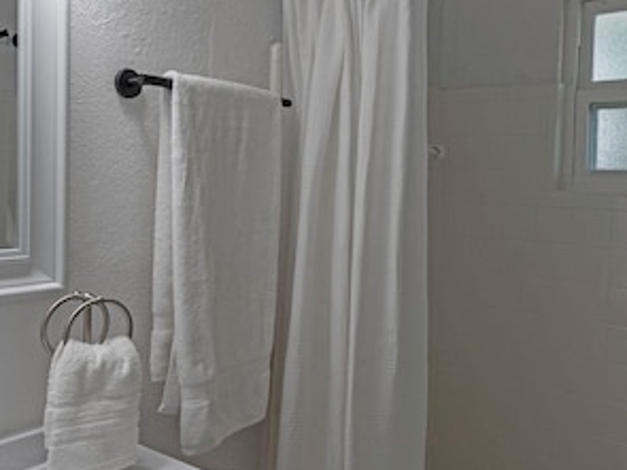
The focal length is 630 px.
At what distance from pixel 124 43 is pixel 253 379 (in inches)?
31.0

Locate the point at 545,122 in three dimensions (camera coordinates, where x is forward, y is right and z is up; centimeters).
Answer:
(209, 78, 38)

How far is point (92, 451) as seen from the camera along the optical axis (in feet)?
3.55

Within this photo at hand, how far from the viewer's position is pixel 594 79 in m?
2.06

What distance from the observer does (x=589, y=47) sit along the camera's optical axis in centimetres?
206

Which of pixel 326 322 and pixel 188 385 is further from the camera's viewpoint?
pixel 326 322

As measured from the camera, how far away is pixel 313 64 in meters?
1.53

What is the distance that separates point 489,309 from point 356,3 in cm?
124

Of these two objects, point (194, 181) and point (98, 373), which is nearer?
point (98, 373)

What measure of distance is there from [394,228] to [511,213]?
2.92ft

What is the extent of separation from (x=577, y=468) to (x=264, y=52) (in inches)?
64.6

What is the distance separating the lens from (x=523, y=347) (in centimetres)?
218

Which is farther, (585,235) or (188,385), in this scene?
(585,235)

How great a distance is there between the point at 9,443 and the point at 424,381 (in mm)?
915

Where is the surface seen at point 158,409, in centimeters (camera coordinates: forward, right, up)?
(141, -34, -37)

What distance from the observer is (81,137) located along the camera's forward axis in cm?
121

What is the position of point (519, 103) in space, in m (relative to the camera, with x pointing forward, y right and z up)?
(2.14, 0.71, 0.46)

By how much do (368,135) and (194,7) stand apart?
1.61 feet

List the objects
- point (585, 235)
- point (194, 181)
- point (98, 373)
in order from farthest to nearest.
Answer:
point (585, 235), point (194, 181), point (98, 373)

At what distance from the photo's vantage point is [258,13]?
61.7 inches

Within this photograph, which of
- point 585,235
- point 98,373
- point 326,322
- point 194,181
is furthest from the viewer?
point 585,235

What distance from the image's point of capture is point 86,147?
122cm

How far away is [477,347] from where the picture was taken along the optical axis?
7.49 feet
